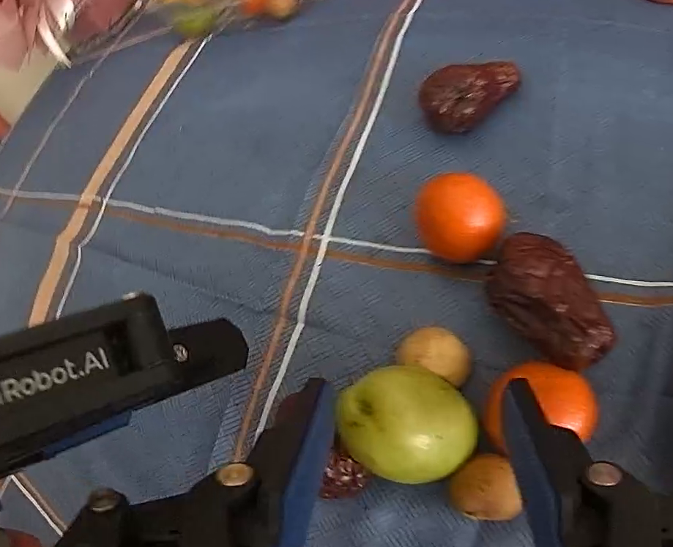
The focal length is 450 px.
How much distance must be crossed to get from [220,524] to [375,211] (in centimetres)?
16.8

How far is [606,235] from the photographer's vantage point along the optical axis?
0.534 feet

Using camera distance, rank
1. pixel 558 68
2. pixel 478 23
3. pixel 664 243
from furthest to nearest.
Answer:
1. pixel 478 23
2. pixel 558 68
3. pixel 664 243

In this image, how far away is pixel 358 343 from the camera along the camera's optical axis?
18.8 centimetres

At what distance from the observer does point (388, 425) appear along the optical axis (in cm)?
12.3

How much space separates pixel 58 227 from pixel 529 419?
0.379 metres

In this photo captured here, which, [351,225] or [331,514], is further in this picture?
[351,225]

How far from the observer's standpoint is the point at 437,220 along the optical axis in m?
0.168

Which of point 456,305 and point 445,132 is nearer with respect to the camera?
point 456,305

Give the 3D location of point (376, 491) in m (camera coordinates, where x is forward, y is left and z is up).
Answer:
(0.158, -0.013, -0.084)

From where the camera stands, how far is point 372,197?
0.217 m

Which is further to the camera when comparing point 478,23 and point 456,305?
point 478,23

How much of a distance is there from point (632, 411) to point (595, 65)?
0.181 m

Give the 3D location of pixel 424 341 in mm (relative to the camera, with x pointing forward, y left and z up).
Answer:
(156, -31, -24)

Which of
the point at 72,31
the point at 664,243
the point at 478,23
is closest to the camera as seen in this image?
the point at 664,243

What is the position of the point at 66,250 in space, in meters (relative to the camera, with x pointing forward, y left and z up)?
(0.311, 0.217, 0.018)

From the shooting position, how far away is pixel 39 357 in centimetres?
7.7

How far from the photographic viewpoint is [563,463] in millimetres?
73

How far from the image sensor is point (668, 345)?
0.135 meters

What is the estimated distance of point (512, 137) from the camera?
0.655 ft

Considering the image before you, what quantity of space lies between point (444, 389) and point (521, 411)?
1.59 inches

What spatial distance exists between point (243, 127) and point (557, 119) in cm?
19.2

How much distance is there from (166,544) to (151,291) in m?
0.201
